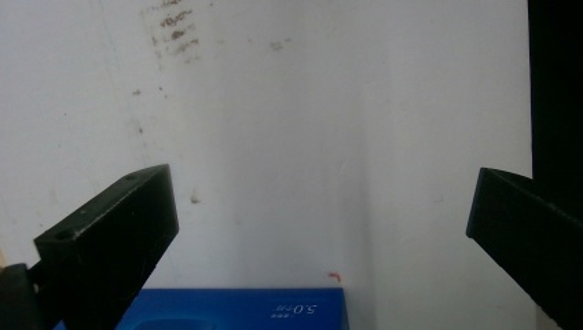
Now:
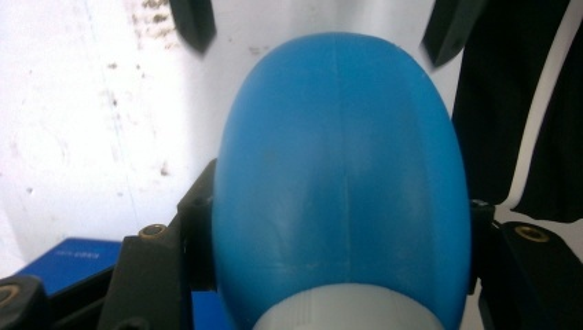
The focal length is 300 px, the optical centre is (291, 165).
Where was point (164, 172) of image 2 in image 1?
[194, 200]
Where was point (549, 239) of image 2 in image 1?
out of view
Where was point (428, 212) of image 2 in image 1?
out of view
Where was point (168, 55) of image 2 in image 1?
[188, 70]
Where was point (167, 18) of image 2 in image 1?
[184, 32]
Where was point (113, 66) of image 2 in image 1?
[137, 93]
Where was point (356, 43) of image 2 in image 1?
moved
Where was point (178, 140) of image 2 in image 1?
[205, 161]
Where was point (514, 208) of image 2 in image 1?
out of view
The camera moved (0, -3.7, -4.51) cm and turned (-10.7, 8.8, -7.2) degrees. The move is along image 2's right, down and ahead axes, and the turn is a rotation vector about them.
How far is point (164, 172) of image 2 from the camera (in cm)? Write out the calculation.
Match in image 1: (194, 200)
Lens distortion: small
With the camera's turn undone = (194, 200) rotated by (10.7, -8.8, 7.2) degrees = (140, 128)
Shift in y = 128 - 172 = -44 px
Pixels from centre = 128 - 165 = -37 px
Depth = (focal length * move down - pixels from centre * move ahead) / shift = (300 * (-3.7) - (-37) * (-4.51)) / (-44) = (-1110 - 166.87) / (-44) = -1276.87 / (-44) = 29.0 cm
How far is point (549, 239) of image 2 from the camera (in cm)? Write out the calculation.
Match in image 1: out of view, so can't triangulate
Estimated depth ≈ 7.0 cm
